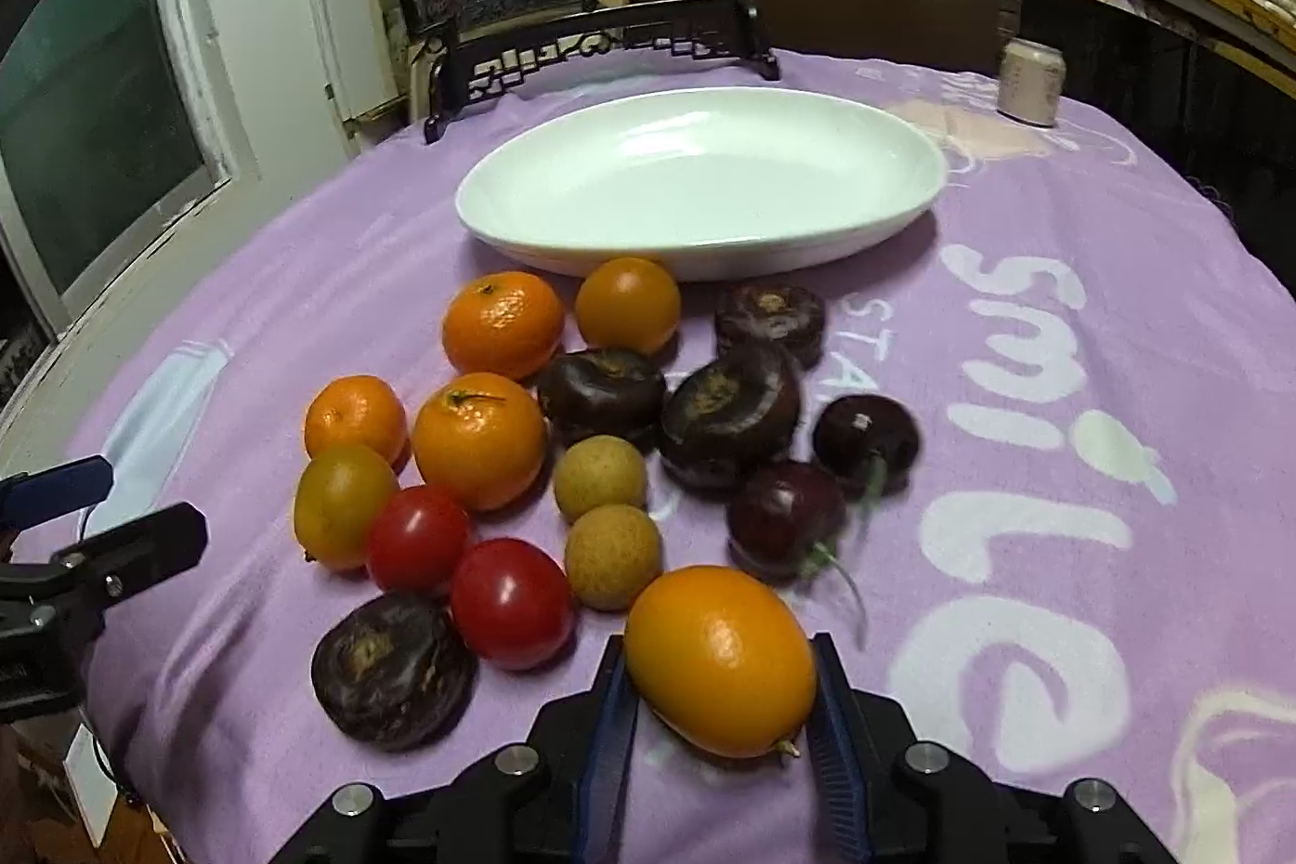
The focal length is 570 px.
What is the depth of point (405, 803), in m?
0.068
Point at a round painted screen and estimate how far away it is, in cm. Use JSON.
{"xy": [594, 41], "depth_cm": 47.0}
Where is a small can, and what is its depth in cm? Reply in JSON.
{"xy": [1032, 83], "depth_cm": 37.6}
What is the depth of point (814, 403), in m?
0.181
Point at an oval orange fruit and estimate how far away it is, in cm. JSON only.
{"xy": [721, 674], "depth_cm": 9.5}
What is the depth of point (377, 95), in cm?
102.6
